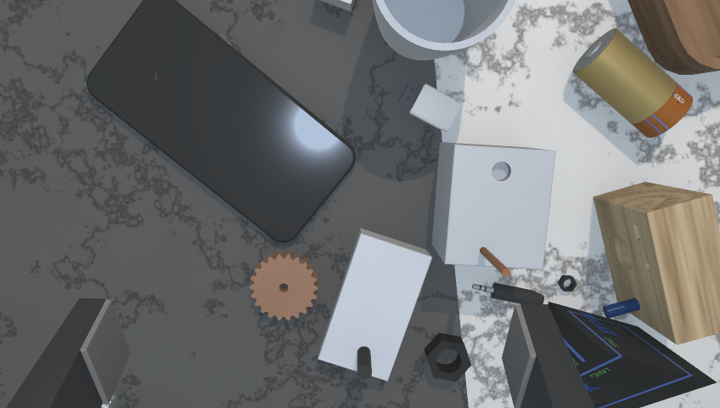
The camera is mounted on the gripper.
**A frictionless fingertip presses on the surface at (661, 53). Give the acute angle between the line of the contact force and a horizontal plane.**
0 deg

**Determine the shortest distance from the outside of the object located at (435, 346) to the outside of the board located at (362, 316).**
19 millimetres

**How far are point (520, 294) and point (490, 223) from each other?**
77 millimetres

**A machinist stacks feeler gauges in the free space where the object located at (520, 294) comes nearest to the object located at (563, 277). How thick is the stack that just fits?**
13 millimetres

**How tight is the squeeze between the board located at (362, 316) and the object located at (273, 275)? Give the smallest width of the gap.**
13 millimetres

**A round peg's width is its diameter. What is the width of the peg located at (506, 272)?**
4 millimetres

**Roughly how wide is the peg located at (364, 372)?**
9 millimetres

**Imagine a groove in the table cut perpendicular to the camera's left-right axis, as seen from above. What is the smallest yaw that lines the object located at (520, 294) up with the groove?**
75 deg

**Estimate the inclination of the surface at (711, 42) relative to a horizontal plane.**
0 deg

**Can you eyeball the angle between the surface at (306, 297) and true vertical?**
89 deg

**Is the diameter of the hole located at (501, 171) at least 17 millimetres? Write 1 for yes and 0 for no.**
0

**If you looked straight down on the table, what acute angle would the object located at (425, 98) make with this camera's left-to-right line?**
28 deg

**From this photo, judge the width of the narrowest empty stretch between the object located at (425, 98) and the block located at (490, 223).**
7 millimetres

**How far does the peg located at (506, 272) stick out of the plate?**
47 millimetres

